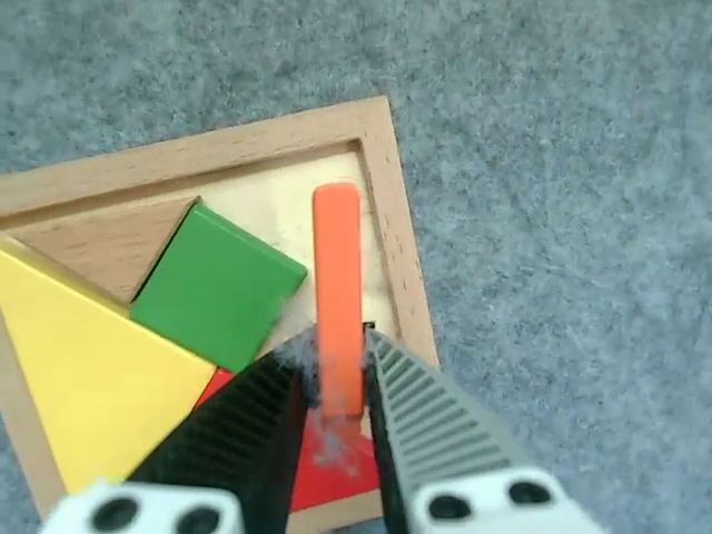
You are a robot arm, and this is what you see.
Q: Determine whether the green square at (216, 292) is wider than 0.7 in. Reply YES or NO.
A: YES
